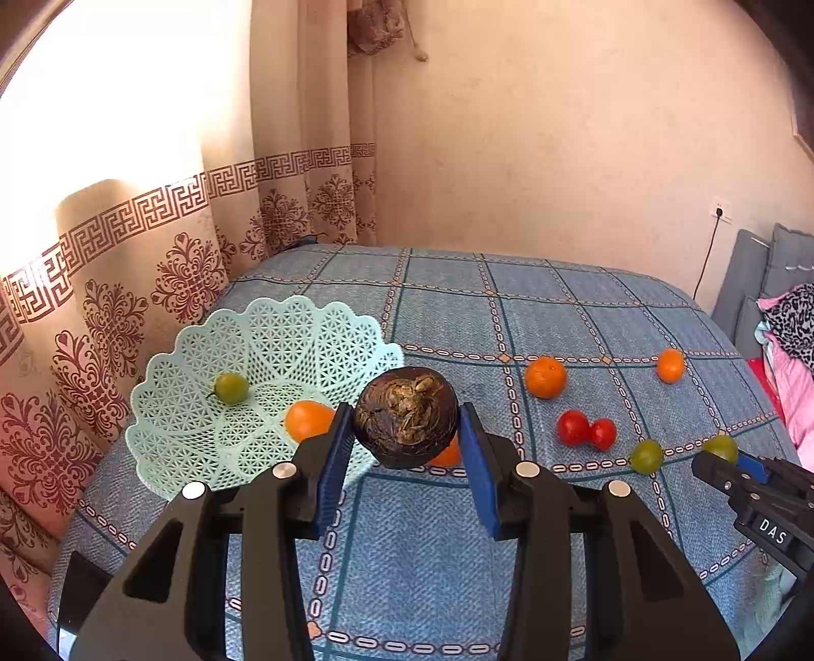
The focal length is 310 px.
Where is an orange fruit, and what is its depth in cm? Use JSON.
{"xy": [547, 377], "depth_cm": 25.1}
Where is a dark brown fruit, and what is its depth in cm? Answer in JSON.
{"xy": [405, 416], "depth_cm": 10.5}
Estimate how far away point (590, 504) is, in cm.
6.3
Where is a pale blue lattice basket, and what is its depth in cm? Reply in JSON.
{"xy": [295, 350], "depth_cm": 28.7}
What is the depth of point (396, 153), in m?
0.982
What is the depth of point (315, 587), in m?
0.135
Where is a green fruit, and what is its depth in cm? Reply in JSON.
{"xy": [645, 457], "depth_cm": 17.9}
